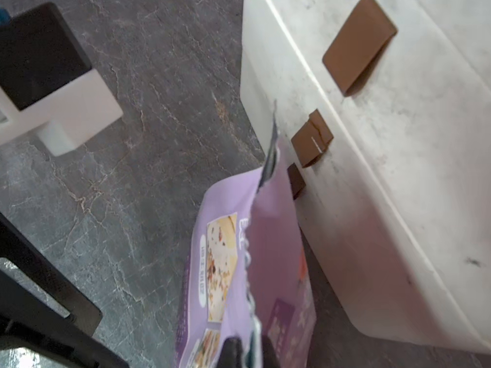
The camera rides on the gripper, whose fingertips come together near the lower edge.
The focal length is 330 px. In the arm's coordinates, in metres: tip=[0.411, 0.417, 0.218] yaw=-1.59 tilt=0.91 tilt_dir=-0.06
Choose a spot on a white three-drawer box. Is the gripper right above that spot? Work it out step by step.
White three-drawer box: at (488, 187)
Where the gripper would land: (231, 345)
Offset right in the picture ≈ 0.080 m
Offset up in the picture ≈ 0.047 m
Picture right, in the arm's axes = (cos(yaw), sin(yaw)) = (cos(-1.59), sin(-1.59)) = (-0.019, -1.000)
Picture up, in the arm's axes = (-sin(yaw), cos(yaw)) = (1.000, -0.019)
Move = offset right × picture right + offset up × picture up = 0.080 × (-0.019, -1.000) + 0.047 × (1.000, -0.019) = (0.045, -0.081) m
Target = tip + move = (0.411, 0.417) + (0.045, -0.081) = (0.456, 0.336) m
Distance to move = √(0.045² + (-0.081)²) = 0.093 m
Lined up (within 0.02 m)? 0.093 ≥ 0.02, so no
